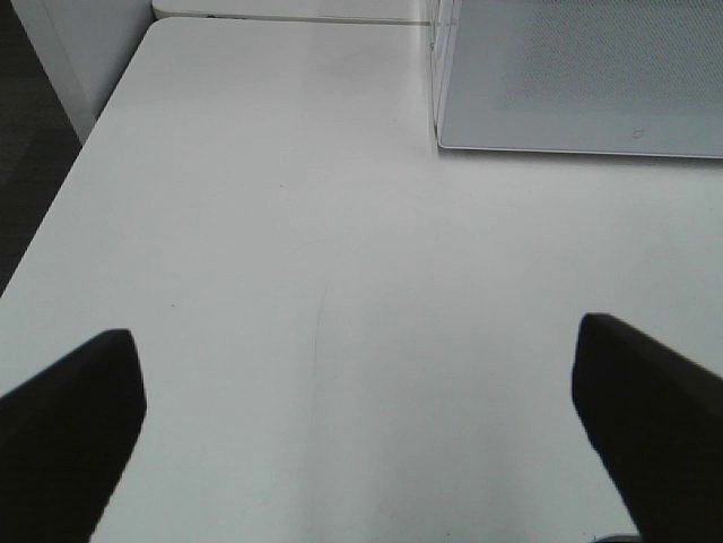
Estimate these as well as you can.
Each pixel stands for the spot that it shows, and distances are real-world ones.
- Please give distance of point column 712, row 311 from point column 643, row 302. Reply in plain English.
- Straight-line distance, point column 712, row 311 to point column 643, row 302: 5.2 cm.
- Please give distance of point column 694, row 174 from point column 159, row 299. Reply in plain English.
- Straight-line distance, point column 694, row 174 to point column 159, row 299: 49.5 cm.
- Please give distance of point column 581, row 204 from point column 181, row 430. Reply in plain English.
- Straight-line distance, point column 581, row 204 to point column 181, row 430: 38.2 cm.
- Point column 643, row 302 nearer to the lens than point column 581, row 204?
- Yes.
- depth check: point column 712, row 311 vs point column 181, row 430, which is farther
Answer in a sentence.
- Between point column 712, row 311 and point column 181, row 430, the object deeper in the scene is point column 712, row 311.
